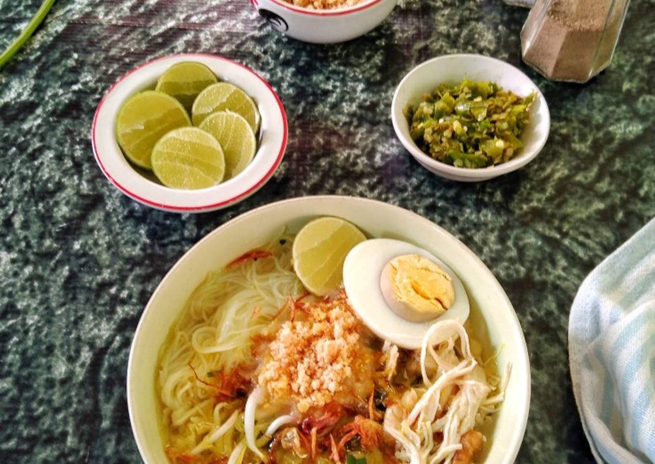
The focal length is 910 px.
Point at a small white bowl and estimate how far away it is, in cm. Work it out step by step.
Pixel: (195, 197)
Edges: (93, 146), (287, 132)
Size in pixels = sqrt((287 - 93)**2 + (146 - 132)**2) = 195 px
Real size ~ 9.0 cm
Depth = focal length * real size / size in pixels = 910 * 9.0 / 195 = 42.0 cm
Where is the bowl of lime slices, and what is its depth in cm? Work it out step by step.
Pixel: (189, 132)
Edges: (91, 138), (287, 128)
Size in pixels = sqrt((287 - 91)**2 + (138 - 128)**2) = 196 px
Real size ~ 9.2 cm
Depth = focal length * real size / size in pixels = 910 * 9.2 / 196 = 42.7 cm
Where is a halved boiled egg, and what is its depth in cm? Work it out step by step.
Pixel: (402, 290)
Edges: (345, 263), (465, 319)
Size in pixels = sqrt((465 - 345)**2 + (319 - 263)**2) = 132 px
Real size ~ 5.6 cm
Depth = focal length * real size / size in pixels = 910 * 5.6 / 132 = 38.6 cm
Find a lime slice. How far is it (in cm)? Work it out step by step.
Pixel: (147, 123)
Edges: (123, 152), (171, 96)
Size in pixels = sqrt((171 - 123)**2 + (152 - 96)**2) = 74 px
Real size ~ 3.5 cm
Depth = focal length * real size / size in pixels = 910 * 3.5 / 74 = 43.0 cm
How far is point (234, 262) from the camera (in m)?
0.403
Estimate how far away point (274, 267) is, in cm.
41.3
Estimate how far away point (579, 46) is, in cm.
45.5
